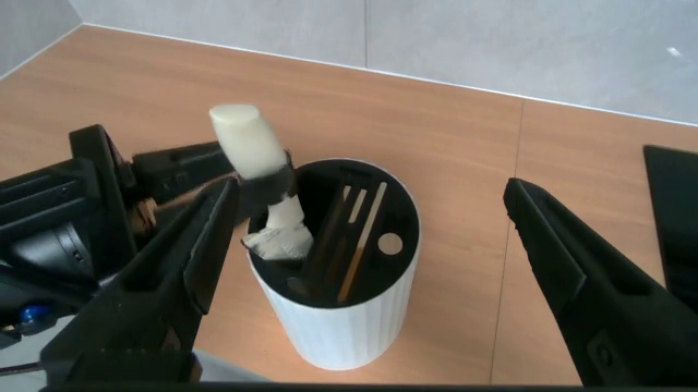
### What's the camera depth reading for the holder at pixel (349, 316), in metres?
approx. 0.295 meters

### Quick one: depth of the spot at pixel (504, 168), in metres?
approx. 0.585 meters

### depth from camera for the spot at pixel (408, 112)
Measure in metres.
approx. 0.685 meters

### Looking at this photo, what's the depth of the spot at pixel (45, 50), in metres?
approx. 0.846 meters

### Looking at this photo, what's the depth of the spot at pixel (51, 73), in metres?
approx. 0.866 meters

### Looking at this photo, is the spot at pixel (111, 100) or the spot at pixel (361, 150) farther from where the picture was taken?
the spot at pixel (111, 100)

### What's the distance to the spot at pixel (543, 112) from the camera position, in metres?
approx. 0.654 meters

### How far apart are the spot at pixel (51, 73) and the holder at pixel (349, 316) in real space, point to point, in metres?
approx. 1.003 meters

